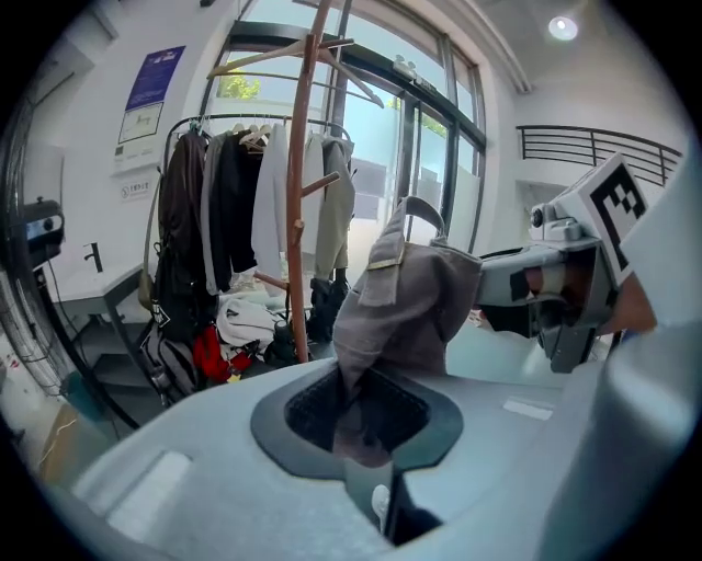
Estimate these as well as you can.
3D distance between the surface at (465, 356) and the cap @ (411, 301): 163.6cm
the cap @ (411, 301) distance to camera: 8.9cm
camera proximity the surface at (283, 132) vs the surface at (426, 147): the surface at (283, 132)
